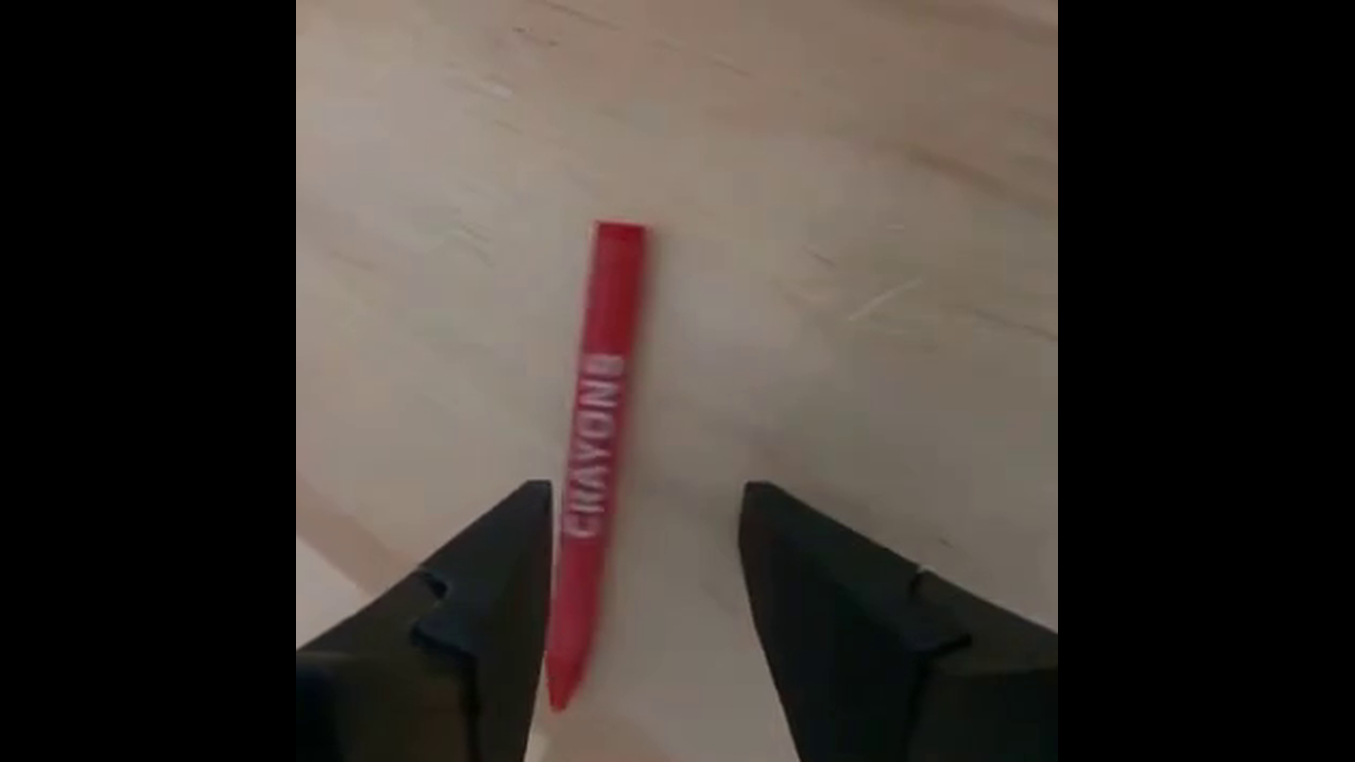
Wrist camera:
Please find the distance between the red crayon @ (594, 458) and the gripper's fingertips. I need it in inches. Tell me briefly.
Something like 0.8 inches.
